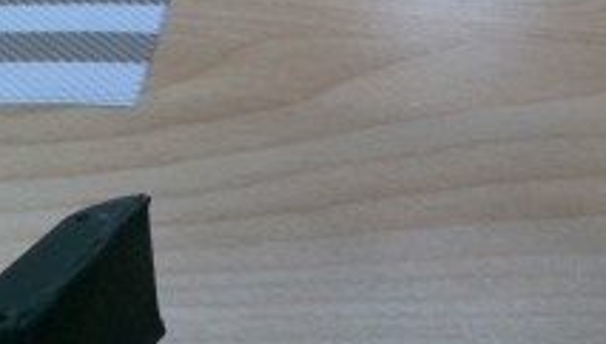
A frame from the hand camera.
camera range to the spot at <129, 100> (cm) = 16.3
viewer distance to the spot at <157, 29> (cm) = 17.6
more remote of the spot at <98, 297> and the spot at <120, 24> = spot at <120, 24>
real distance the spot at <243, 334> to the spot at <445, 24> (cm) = 9.9
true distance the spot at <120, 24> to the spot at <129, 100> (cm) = 2.9
